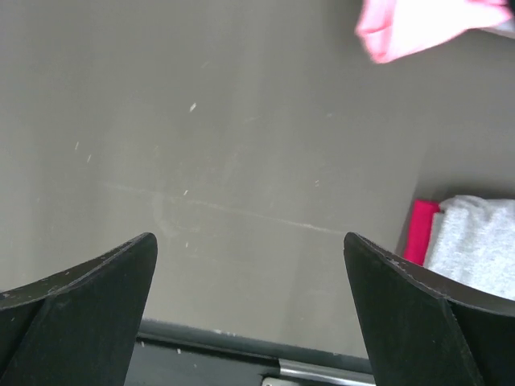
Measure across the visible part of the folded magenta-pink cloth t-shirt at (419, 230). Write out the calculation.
Real size: about 2.6 cm
Edges: (408, 227), (429, 234)
Size in pixels = sqrt((429 - 408)^2 + (234 - 227)^2) = 22 px
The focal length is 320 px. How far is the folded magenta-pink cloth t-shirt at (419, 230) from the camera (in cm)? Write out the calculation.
Depth = focal length * real size / size in pixels = 320 * 2.6 / 22 = 37.8 cm
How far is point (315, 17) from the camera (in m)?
0.366
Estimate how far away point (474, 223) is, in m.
0.356
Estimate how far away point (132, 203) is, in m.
0.412
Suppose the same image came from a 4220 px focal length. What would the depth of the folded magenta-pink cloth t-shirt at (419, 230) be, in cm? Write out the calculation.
Depth = focal length * real size / size in pixels = 4220 * 2.6 / 22 = 498.7 cm
